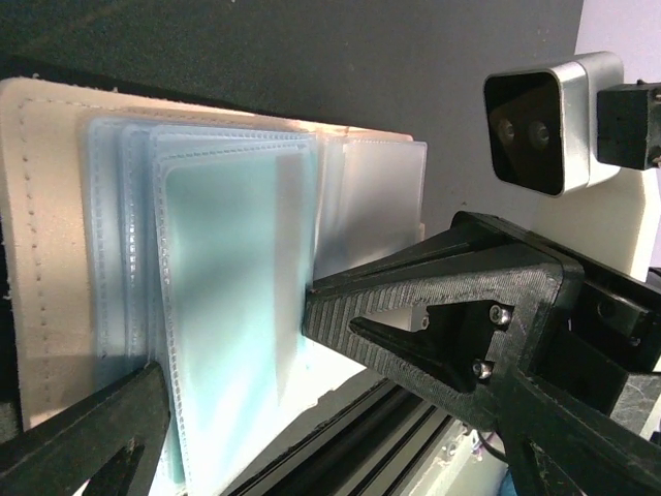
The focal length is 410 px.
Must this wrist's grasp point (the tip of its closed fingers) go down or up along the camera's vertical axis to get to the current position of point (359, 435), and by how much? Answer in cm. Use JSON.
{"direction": "down", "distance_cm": 6.7}

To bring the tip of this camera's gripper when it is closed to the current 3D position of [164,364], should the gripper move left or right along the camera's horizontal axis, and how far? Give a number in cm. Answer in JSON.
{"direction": "left", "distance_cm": 3.7}

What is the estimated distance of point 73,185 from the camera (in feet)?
0.232

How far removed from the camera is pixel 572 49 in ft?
1.714

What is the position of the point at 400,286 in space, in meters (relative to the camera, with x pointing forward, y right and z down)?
(0.127, 0.022, 0.011)

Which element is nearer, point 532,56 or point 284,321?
point 284,321

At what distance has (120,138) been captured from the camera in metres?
0.074

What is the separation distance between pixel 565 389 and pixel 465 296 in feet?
0.147

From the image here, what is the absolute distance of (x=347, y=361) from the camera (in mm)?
163

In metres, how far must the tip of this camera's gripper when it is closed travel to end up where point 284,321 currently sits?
0.033

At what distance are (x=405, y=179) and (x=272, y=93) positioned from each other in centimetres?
7.9

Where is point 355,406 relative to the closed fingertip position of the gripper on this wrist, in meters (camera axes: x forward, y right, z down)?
(0.115, 0.012, 0.048)

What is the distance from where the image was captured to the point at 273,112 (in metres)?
0.117

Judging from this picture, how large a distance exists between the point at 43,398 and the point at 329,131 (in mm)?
107

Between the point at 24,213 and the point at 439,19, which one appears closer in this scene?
the point at 24,213

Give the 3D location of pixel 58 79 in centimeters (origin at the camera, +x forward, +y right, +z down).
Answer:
(7.3, -5.0, -3.1)

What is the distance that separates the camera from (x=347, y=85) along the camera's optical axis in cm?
14.4

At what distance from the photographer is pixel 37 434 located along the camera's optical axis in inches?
2.42

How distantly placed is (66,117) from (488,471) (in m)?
0.642

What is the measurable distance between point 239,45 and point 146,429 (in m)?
0.094

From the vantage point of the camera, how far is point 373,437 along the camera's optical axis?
22.7cm

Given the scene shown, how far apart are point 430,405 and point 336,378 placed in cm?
15.2

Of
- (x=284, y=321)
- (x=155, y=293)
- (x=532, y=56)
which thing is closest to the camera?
(x=155, y=293)

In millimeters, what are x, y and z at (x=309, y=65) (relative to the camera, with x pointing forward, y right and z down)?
(126, -7, -58)

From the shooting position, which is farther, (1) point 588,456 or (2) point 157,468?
(2) point 157,468

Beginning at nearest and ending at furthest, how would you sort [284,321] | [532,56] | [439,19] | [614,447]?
[614,447], [284,321], [439,19], [532,56]

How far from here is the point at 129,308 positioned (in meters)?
0.082
